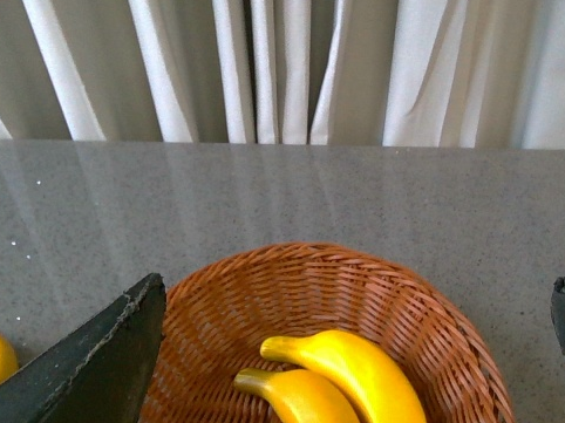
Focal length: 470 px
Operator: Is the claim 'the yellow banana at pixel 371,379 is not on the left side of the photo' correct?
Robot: yes
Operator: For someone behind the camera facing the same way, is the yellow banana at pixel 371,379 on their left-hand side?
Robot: no
